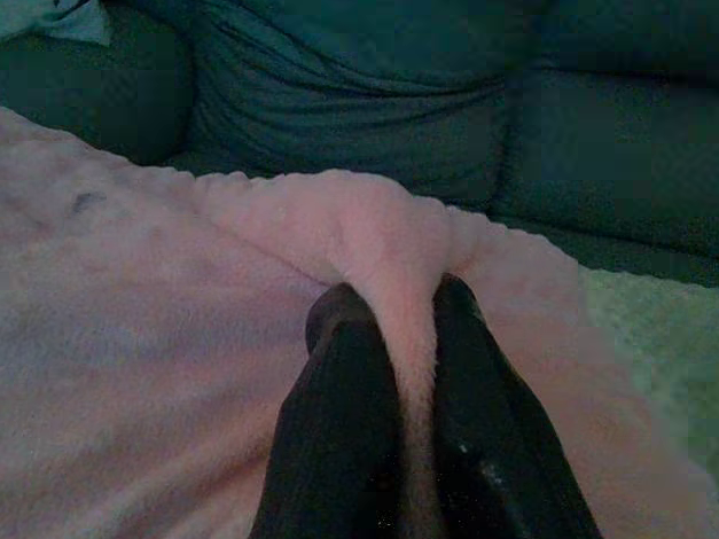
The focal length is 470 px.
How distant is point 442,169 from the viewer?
2.431ft

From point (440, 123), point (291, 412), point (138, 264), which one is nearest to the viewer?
point (291, 412)

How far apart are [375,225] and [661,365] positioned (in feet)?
1.534

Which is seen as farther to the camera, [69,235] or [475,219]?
[475,219]

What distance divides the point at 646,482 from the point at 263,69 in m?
0.710

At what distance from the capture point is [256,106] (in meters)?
0.704

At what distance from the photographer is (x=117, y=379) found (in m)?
0.087

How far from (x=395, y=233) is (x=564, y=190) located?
743mm

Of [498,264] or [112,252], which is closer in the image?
[112,252]

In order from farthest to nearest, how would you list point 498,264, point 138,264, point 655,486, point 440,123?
point 440,123, point 498,264, point 138,264, point 655,486

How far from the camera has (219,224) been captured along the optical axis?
127 millimetres

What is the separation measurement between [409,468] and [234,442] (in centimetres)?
3.4

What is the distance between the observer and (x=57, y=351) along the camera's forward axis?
87 millimetres

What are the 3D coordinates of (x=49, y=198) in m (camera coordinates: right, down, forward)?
(-0.089, -0.020, 0.132)

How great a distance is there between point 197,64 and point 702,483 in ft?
2.631

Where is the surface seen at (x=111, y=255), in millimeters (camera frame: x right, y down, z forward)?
(-60, -3, 112)

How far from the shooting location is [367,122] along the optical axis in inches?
27.71

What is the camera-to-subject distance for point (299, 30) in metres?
0.653

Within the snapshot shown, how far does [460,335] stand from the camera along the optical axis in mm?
69

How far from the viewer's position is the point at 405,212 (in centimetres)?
9.5

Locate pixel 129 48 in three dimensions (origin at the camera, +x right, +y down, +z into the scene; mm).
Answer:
(-327, -313, 654)

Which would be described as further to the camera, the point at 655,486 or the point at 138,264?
the point at 138,264

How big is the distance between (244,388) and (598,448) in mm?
71
